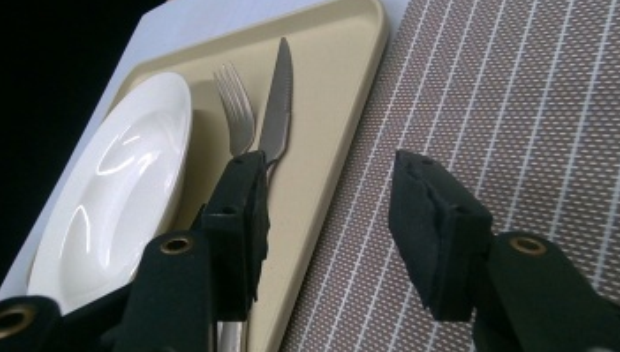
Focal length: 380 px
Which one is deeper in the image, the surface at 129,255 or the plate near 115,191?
Ranking the plate near 115,191 and the surface at 129,255 by depth, the farther comes out as the plate near 115,191.
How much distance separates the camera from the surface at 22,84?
From where the picture was taken, the surface at 22,84 is about 56.2 centimeters away.
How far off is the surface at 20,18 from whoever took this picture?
The picture puts the surface at 20,18 at a depth of 55.9 centimeters.
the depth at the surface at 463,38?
The camera sees the surface at 463,38 at a depth of 16.8 centimeters.
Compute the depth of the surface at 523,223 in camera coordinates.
The distance between the lens and the surface at 523,223 is 12.5 centimeters.
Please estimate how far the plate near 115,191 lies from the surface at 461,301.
The vector from the plate near 115,191 to the surface at 461,301 has a length of 31.9 centimeters.
